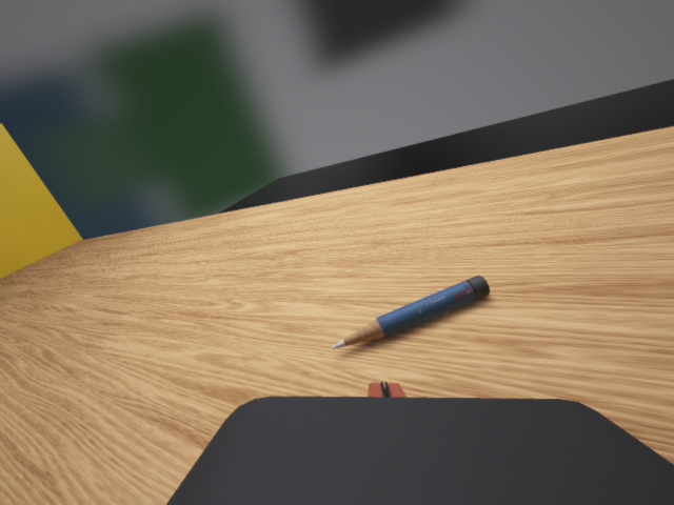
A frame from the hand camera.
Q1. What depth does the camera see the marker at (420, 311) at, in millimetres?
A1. About 189 millimetres from the camera.

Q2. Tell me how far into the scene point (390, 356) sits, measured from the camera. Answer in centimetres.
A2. Depth: 18.1 centimetres.

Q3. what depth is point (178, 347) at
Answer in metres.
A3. Approximately 0.269 metres.

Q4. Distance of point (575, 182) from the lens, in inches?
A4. Roughly 11.1 inches from the viewpoint.

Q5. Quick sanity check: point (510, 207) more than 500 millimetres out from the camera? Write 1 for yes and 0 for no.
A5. 0

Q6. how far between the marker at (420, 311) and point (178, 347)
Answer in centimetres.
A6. It's about 18.9 centimetres.

